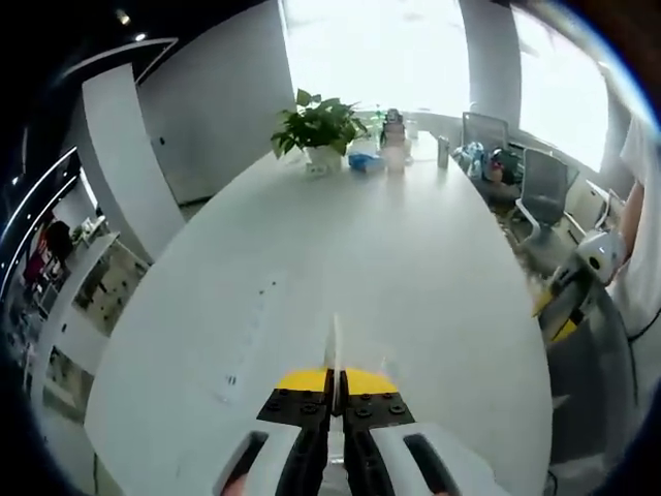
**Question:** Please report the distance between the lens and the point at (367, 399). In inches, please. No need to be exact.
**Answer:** 3 in

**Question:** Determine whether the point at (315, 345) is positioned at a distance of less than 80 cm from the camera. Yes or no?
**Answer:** yes

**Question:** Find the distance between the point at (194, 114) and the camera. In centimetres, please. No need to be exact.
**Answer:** 161 cm

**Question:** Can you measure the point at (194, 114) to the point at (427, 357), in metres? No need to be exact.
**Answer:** 2.95 m

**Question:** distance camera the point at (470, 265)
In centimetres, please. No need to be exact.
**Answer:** 43 cm

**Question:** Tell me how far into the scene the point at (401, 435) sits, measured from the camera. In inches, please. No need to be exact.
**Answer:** 2 in

